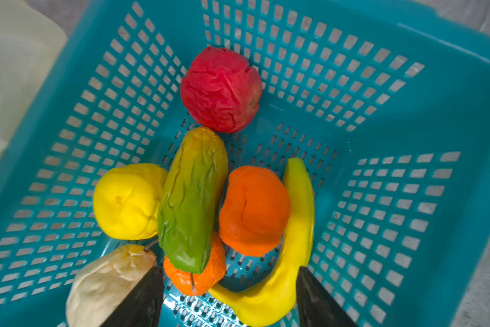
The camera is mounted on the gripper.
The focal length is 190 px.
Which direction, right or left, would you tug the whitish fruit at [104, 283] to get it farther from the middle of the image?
Left.

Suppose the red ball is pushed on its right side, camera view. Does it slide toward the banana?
No.

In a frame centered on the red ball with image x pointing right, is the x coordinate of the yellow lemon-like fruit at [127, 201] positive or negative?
Negative.

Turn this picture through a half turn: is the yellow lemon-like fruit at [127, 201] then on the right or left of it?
Right.

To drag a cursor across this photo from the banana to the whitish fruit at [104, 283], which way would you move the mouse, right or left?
Left.

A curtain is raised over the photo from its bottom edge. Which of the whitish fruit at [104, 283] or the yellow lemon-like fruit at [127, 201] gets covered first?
The whitish fruit.

